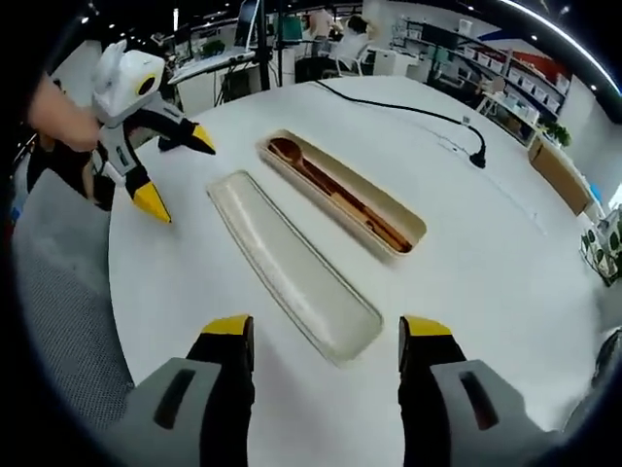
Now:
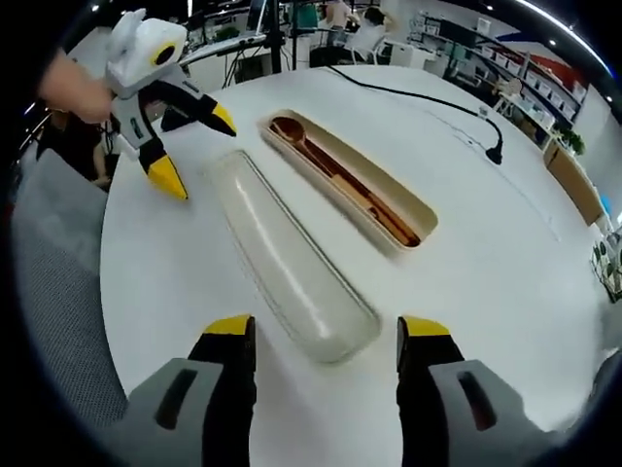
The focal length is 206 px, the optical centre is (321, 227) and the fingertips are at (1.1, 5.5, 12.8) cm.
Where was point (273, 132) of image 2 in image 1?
[272, 153]
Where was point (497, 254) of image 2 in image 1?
[483, 253]
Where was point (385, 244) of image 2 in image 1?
[380, 251]
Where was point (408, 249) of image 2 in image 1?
[402, 255]
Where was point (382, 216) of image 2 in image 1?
[377, 227]
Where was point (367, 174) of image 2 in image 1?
[361, 190]
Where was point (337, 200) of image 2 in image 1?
[337, 216]
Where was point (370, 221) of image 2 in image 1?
[366, 231]
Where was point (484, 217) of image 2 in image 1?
[470, 220]
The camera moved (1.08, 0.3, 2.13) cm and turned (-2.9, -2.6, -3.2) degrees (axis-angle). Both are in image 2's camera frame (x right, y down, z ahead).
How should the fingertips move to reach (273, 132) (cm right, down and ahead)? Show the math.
Same point in image 1: (272, 153)
Lens distortion: too large to triangulate
Depth ~ 21.2 cm
Right of the camera ~ -5.4 cm
Down from the camera ~ -10.7 cm
From the fingertips = (right, down, depth) - fingertips = (-5.4, -10.7, 21.2) - (1.1, 5.5, 12.8) = (-6.5, -16.2, 8.4) cm
Would the fingertips close on that exact spot? no
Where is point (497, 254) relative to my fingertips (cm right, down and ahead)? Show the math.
Same point in image 1: (483, 253)
Lens distortion: too large to triangulate
Depth ~ 16.0 cm
Right of the camera ~ 19.0 cm
Down from the camera ~ 3.0 cm
From the fingertips = (right, down, depth) - fingertips = (19.0, 3.0, 16.0) - (1.1, 5.5, 12.8) = (17.9, -2.5, 3.2) cm
Would the fingertips close on that exact spot? no
